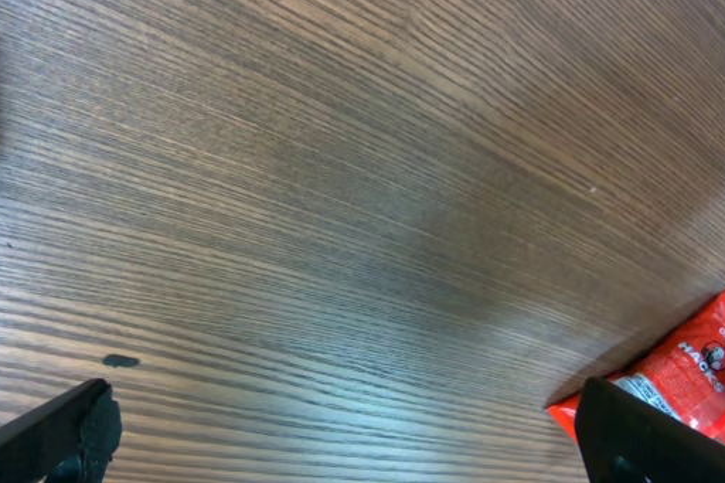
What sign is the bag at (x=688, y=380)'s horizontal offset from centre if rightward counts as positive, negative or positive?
positive
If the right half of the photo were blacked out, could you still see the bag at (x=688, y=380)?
no
